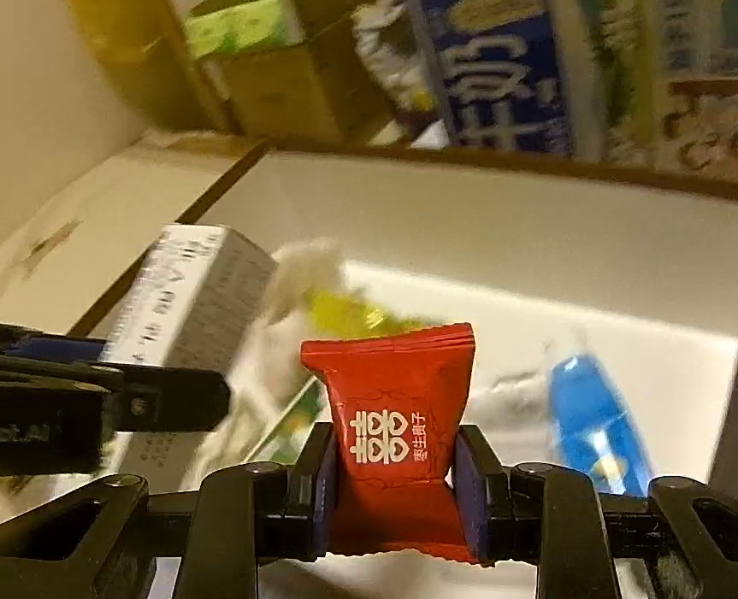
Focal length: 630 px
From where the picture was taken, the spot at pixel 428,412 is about 13.8 cm away.
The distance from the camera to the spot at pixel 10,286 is 131.5 cm.
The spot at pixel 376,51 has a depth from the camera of 114.7 cm.
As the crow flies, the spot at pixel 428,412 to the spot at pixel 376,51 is 112.3 cm.
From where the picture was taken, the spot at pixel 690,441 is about 31.4 cm away.
